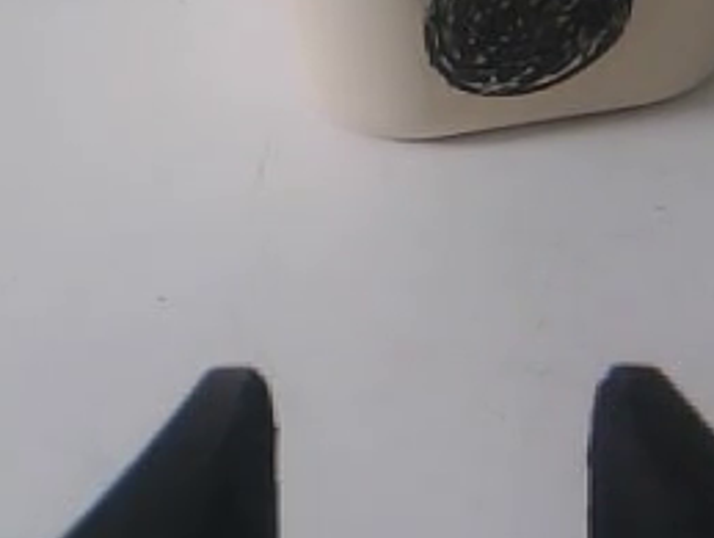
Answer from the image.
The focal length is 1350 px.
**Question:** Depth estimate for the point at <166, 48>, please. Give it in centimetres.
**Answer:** 57.4 centimetres or so.

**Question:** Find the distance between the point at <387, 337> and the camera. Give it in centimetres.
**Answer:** Approximately 42.3 centimetres.

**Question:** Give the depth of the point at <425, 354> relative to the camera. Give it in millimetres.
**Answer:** I'd say 415 millimetres.

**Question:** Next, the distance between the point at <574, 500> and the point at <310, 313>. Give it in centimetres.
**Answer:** My estimate is 11.1 centimetres.

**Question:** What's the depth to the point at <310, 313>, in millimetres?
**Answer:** About 436 millimetres.

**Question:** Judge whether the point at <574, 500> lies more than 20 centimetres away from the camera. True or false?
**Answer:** True

